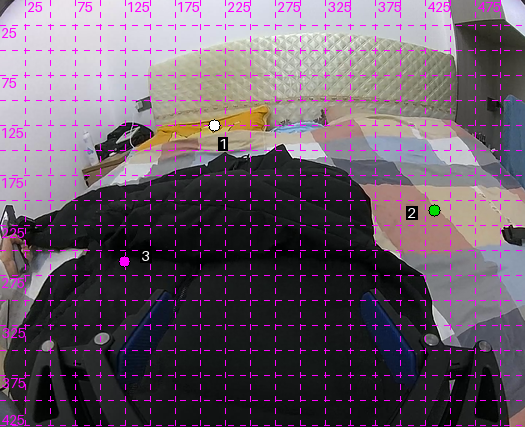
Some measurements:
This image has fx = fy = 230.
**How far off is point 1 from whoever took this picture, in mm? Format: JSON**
{"result_mm": 916}

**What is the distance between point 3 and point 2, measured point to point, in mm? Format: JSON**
{"result_mm": 579}

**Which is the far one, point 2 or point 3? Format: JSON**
{"result": "point 2"}

